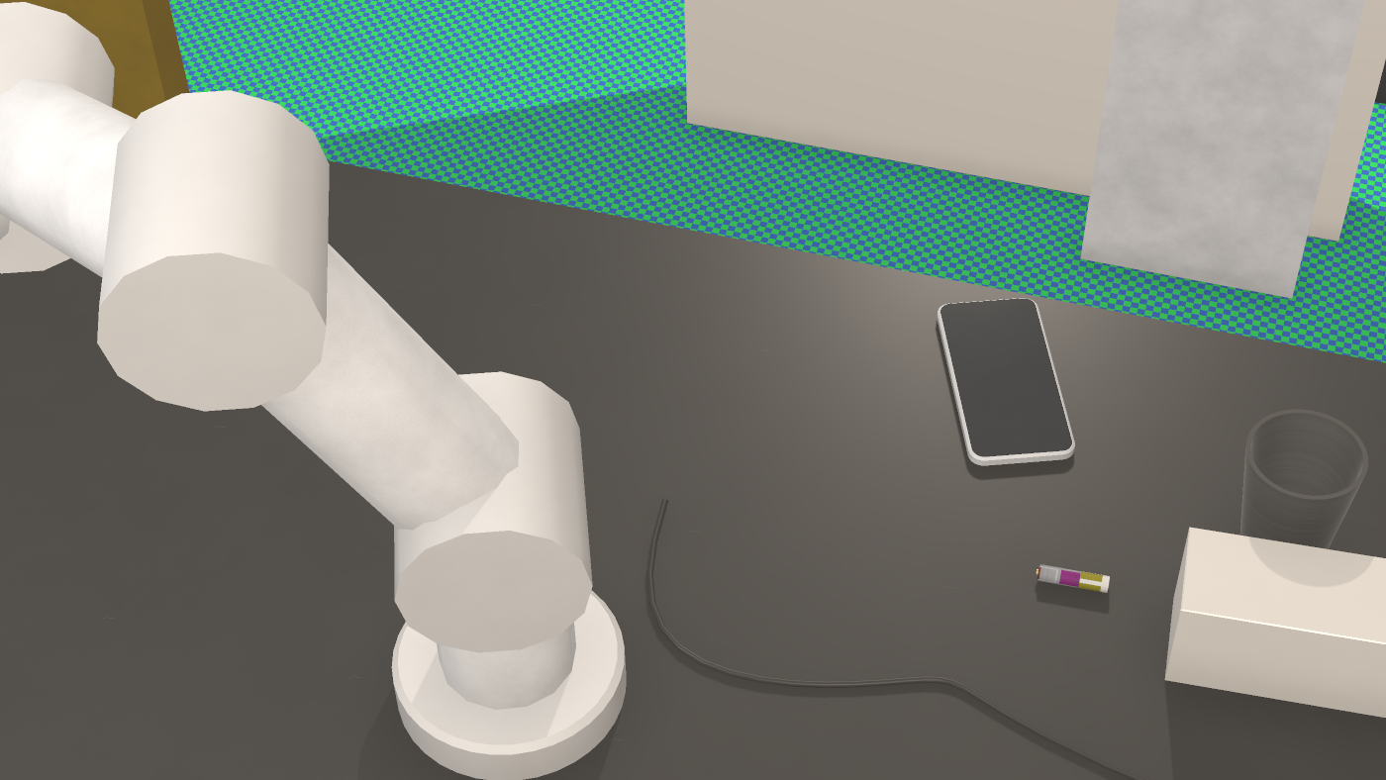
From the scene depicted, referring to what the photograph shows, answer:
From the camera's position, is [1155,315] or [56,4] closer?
[56,4]

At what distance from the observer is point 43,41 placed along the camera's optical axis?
51.30 inches

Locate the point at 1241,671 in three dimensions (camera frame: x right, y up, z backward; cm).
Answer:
(32.5, -16.7, -137.0)

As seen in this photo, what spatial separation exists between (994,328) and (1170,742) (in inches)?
13.52

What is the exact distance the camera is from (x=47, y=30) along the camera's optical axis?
4.300ft

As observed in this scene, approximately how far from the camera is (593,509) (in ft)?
4.894

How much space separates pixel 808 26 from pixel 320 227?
1833mm

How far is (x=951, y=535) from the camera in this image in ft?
4.831

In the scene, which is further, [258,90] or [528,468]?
[258,90]

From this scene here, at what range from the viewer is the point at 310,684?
4.597 ft

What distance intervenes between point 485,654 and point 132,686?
9.63 inches

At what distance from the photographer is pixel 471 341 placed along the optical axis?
1.596m

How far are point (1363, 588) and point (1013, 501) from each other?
0.776ft

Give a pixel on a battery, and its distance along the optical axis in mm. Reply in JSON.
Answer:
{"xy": [1073, 578], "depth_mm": 1435}

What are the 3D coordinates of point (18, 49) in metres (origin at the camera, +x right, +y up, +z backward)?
(-0.376, 0.190, -1.289)

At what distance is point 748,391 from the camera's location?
156.0 cm

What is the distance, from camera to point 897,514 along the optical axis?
1.485 metres

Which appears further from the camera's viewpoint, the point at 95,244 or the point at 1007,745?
the point at 1007,745
